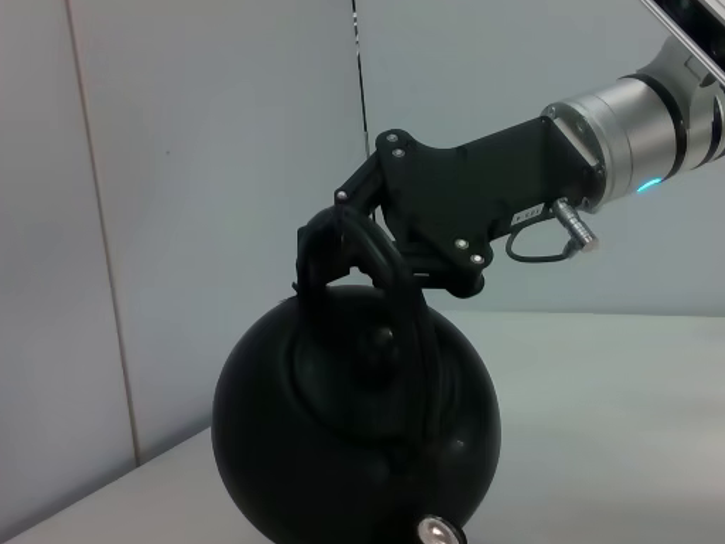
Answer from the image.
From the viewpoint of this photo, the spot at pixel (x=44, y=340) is 556 millimeters away.
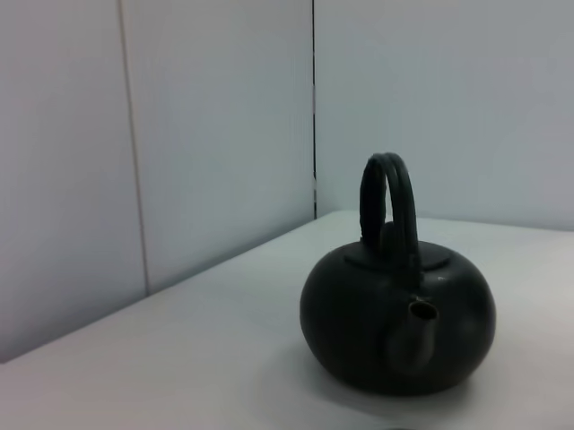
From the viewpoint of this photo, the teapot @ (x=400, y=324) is 315 millimeters away.
